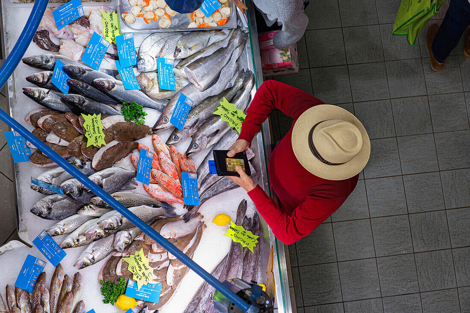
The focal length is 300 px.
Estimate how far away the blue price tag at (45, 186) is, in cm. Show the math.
Edge pixels: (31, 180), (63, 192)
Physical span ≈ 21.0 cm
Apparent span = √((63 − 31)² + (192 − 180)²) = 34 px
Depth = focal length × physical span ÷ apparent span = 300 × 21.0 ÷ 34 = 185.3 cm
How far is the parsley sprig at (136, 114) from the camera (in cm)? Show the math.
Edge pixels: (122, 113), (147, 113)
Physical span ≈ 16.4 cm
Apparent span = 147 − 122 = 25 px
Depth = focal length × physical span ÷ apparent span = 300 × 16.4 ÷ 25 = 196.8 cm
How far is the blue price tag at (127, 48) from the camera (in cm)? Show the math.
Edge pixels: (123, 34), (129, 66)
Physical span ≈ 22.0 cm
Apparent span = √((129 − 123)² + (66 − 34)²) = 33 px
Depth = focal length × physical span ÷ apparent span = 300 × 22.0 ÷ 33 = 200.0 cm
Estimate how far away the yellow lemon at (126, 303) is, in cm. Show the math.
Edge pixels: (117, 298), (136, 305)
Physical span ≈ 11.9 cm
Apparent span = √((136 − 117)² + (305 − 298)²) = 20 px
Depth = focal length × physical span ÷ apparent span = 300 × 11.9 ÷ 20 = 178.5 cm
